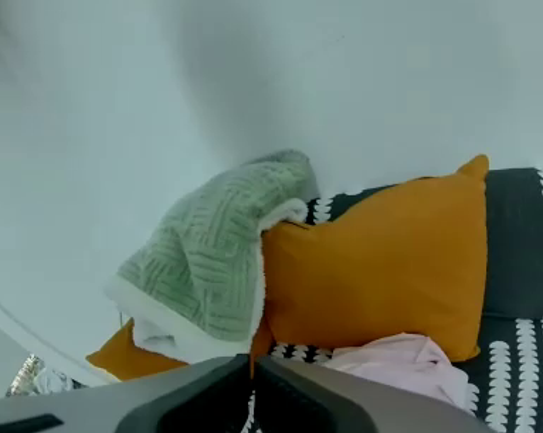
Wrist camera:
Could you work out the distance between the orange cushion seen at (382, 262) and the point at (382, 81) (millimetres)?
It's about 309 millimetres.

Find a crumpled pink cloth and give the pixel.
(403, 362)

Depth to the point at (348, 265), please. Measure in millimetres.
Roughly 327 millimetres from the viewpoint.

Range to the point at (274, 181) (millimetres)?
405 millimetres from the camera.

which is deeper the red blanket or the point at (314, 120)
The camera can't see the red blanket from here.

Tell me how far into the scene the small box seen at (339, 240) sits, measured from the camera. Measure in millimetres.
This photo doesn't show any small box.

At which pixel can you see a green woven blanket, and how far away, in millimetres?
(213, 246), 311 millimetres

